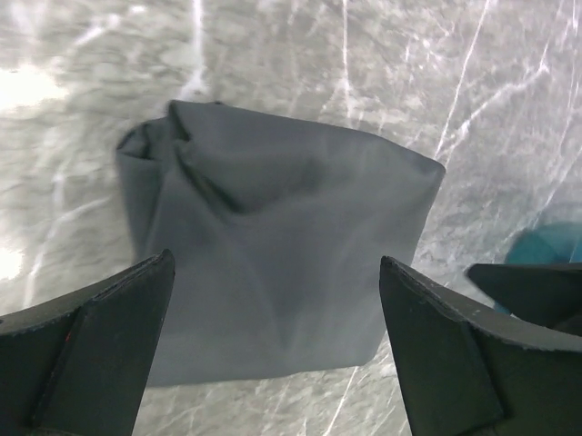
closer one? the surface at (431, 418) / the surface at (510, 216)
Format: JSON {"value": "surface at (431, 418)"}
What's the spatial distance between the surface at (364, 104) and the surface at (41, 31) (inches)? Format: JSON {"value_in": 8.3}
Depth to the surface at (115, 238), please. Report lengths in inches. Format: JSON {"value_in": 8.5}
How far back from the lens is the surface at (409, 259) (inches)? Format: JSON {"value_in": 12.6}
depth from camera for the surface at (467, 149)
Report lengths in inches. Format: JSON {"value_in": 14.1}
